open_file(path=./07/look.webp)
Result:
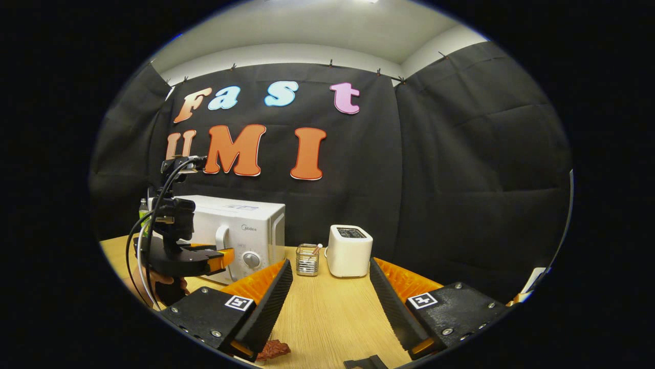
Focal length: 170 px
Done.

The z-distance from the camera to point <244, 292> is 8.0 cm.
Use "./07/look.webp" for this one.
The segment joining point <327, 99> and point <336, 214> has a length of 73.8 cm.
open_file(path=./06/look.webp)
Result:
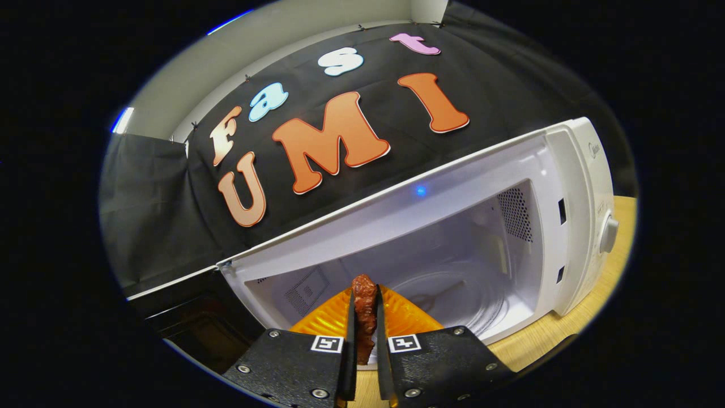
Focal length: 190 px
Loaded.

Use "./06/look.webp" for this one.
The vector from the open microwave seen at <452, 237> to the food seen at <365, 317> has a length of 29.3 cm.
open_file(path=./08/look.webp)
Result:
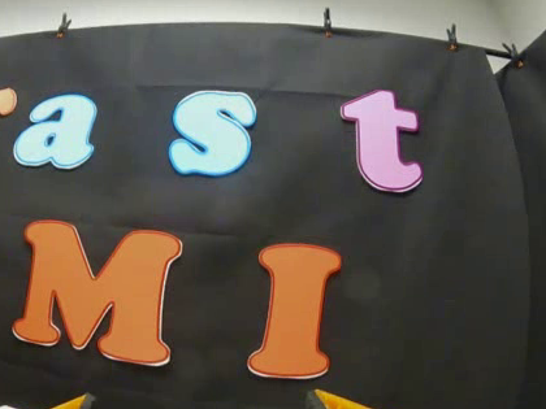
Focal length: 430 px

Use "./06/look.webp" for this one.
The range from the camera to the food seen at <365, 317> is 9.5 cm.
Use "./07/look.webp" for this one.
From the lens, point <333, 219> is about 81.3 cm away.
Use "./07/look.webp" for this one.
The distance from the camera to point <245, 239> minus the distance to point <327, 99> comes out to -52.4 cm.
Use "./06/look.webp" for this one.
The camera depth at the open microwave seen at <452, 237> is 32.8 cm.
